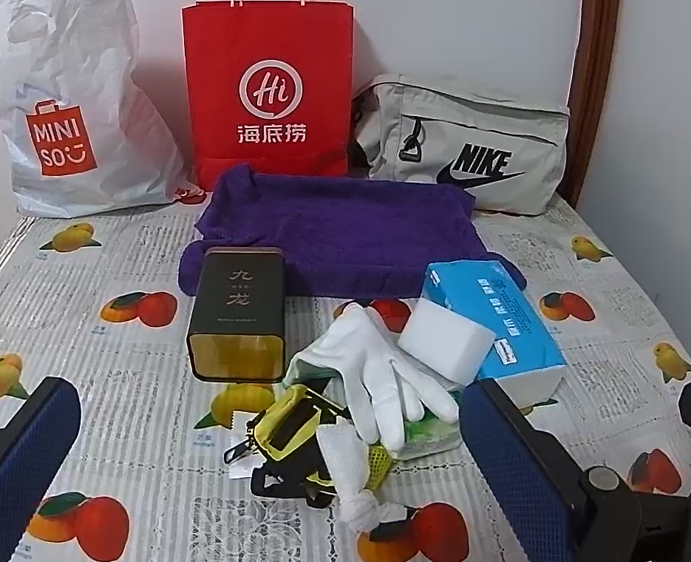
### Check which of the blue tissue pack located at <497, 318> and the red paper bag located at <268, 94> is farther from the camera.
The red paper bag.

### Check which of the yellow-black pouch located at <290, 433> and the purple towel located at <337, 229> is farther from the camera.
The purple towel.

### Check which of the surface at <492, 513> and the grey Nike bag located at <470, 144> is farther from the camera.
The grey Nike bag located at <470, 144>.

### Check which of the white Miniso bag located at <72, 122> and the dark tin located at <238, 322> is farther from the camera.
The white Miniso bag.

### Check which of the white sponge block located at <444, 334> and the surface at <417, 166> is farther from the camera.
The surface at <417, 166>.

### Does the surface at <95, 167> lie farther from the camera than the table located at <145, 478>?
Yes.

